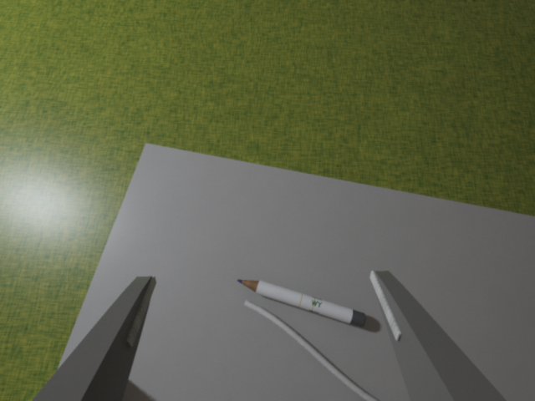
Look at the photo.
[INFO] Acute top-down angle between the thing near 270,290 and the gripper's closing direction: 18°
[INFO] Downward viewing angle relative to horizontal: 71°
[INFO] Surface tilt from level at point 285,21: 0°
